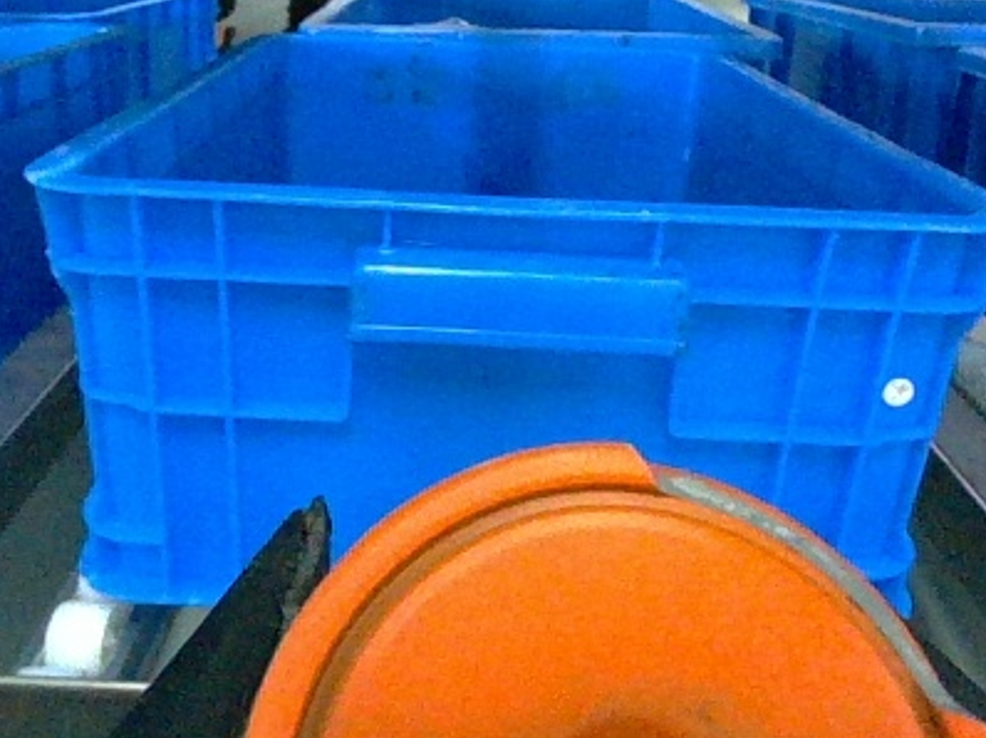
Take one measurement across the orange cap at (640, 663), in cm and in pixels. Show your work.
Real size: about 4.3 cm
Edge pixels: (271, 663), (927, 663)
Size in the image = 927 - 271 = 656 px
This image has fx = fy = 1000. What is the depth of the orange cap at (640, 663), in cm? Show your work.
Distance from the camera = focal length * real size / size in the image = 1000 * 4.3 / 656 = 6.6 cm
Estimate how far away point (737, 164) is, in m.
0.602
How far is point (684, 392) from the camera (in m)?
0.332
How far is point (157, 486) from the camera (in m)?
0.347
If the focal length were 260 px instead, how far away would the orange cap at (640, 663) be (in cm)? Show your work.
Distance from the camera = focal length * real size / size in the image = 260 * 4.3 / 656 = 1.7 cm
